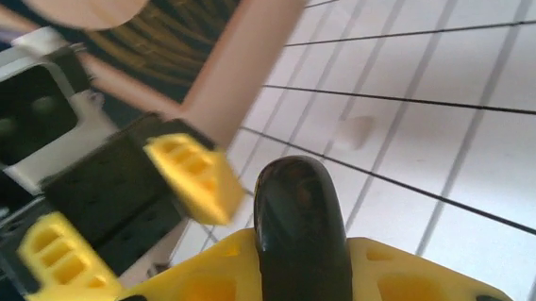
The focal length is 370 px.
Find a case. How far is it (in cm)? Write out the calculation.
Location: (301, 242)
Edges: (259, 256), (347, 245)
Span in the image = sqrt((347 - 259)^2 + (256 - 245)^2) = 89 px
Physical span ≈ 1.8 cm
Distance from the camera = focal length * physical span / span in the image = 370 * 1.8 / 89 = 7.5 cm
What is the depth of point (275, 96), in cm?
73.3
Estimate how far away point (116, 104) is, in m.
0.729
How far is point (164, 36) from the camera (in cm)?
76.4
